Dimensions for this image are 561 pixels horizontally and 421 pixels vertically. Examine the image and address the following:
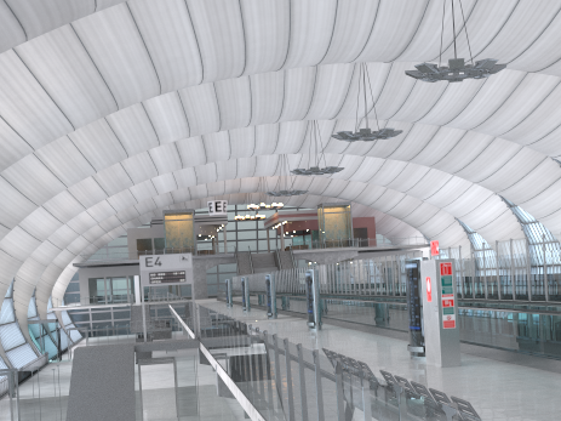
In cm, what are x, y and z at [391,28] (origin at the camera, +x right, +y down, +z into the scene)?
(494, -799, 4765)

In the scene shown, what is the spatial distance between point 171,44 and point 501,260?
2540cm

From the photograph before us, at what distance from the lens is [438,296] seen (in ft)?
58.3

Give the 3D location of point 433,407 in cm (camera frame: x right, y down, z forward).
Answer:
(67, 86, 465)

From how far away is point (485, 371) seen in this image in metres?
16.5

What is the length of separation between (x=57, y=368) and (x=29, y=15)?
27522mm

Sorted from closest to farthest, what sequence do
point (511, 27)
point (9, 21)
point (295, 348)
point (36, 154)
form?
point (295, 348), point (9, 21), point (511, 27), point (36, 154)

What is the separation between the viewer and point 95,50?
4404 cm

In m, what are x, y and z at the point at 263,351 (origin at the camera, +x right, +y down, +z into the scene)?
(-0.19, 1.61, 12.28)

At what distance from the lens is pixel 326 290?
47200 millimetres

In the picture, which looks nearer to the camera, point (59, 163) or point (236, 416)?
point (236, 416)

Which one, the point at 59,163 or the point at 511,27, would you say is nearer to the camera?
the point at 511,27

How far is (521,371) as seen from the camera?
16104 millimetres

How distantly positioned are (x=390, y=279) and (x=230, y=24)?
15.7 meters

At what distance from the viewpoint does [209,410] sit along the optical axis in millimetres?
56224

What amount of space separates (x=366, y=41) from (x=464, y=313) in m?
29.7

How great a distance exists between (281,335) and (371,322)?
9.69ft

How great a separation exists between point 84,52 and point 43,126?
4.74 m

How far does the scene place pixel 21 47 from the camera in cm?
4239

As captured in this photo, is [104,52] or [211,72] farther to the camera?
[211,72]

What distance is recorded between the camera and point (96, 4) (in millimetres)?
31852

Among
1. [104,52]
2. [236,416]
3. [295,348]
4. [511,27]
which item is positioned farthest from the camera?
[236,416]

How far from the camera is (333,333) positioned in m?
30.9
